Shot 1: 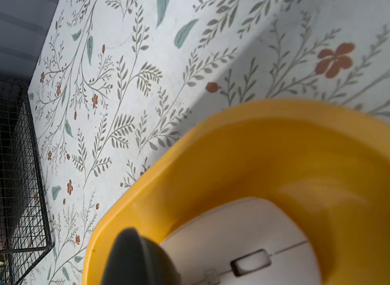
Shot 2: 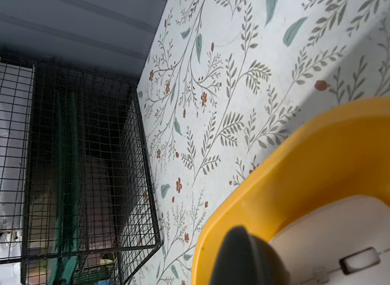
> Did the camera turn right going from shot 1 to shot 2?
no
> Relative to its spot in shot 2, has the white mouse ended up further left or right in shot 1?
left
